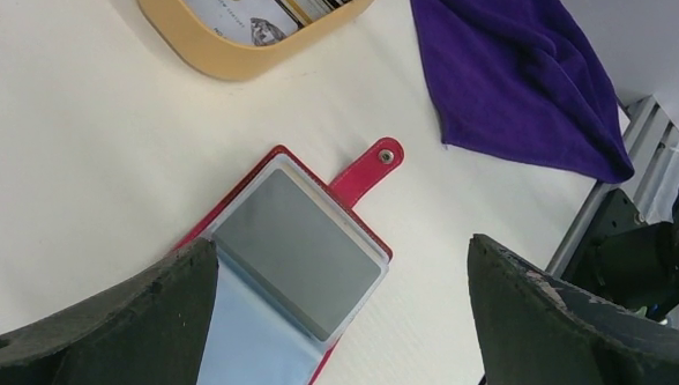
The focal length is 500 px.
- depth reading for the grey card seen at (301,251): 27.9 centimetres.
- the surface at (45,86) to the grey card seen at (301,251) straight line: 16.0 centimetres.
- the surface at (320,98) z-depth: 34.7 centimetres.
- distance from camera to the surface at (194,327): 12.5 centimetres.
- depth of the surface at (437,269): 34.7 centimetres.
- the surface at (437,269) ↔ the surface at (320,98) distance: 14.4 centimetres.
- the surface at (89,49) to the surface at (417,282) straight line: 24.4 centimetres.
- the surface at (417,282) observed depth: 33.5 centimetres.
